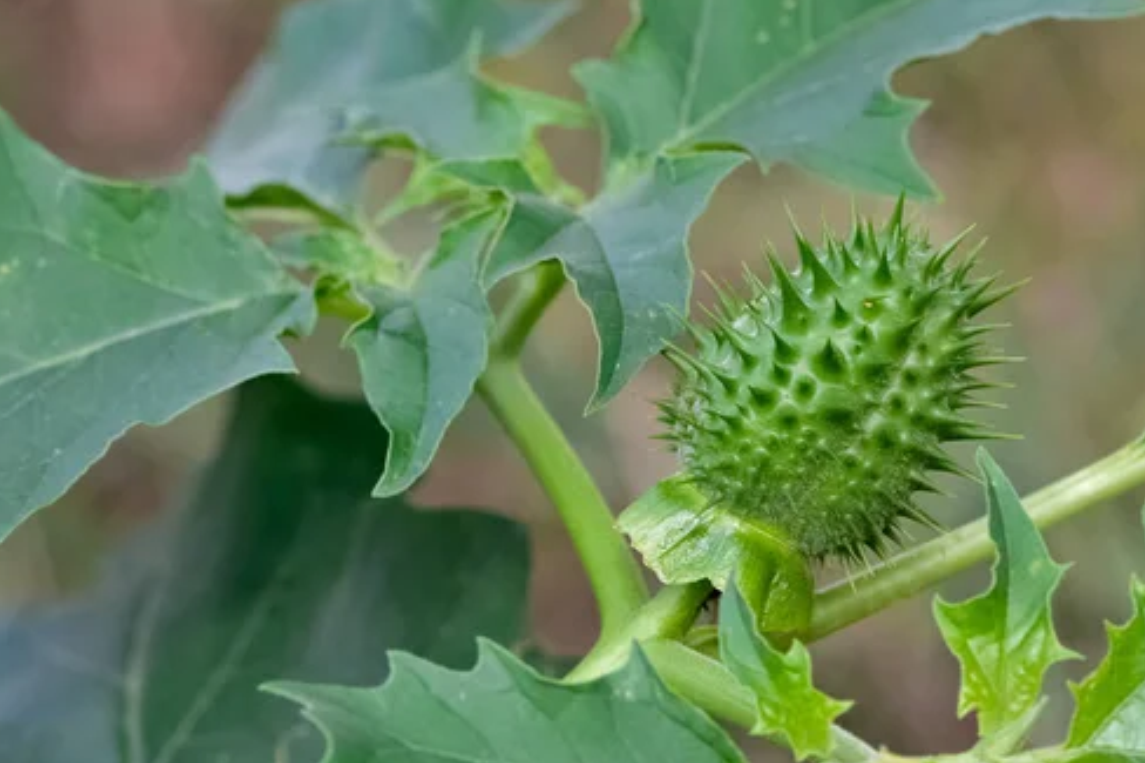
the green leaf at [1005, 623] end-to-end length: 3.2cm
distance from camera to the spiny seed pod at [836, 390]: 28.1cm
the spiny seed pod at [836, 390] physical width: 3.3cm
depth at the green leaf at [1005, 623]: 26.1cm
